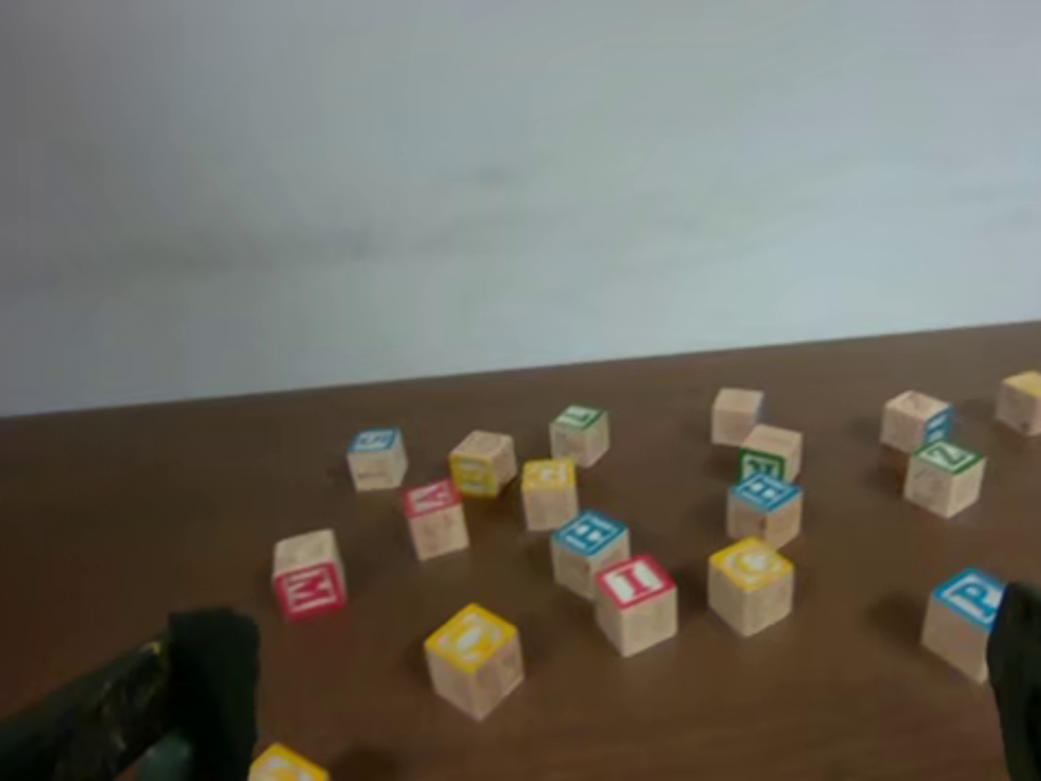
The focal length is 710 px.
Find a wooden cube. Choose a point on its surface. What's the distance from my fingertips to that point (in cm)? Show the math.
Where the fingertips would meet: pixel (593, 642), depth ≈ 9.5 cm
Wooden cube: pixel (473, 647), depth ≈ 30.6 cm
Forward = object depth − fingertip depth = 30.6 − 9.5 = 21.1 cm
Right of the fingertips ≈ -5.4 cm
Down from the fingertips ≈ 7.7 cm
Distance = √(forward² + right² + down²) = √(21.1² + (-5.4)² + 7.7²) = 23.1 cm
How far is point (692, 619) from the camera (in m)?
0.354
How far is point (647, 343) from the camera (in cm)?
64.8
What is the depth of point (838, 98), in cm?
56.5
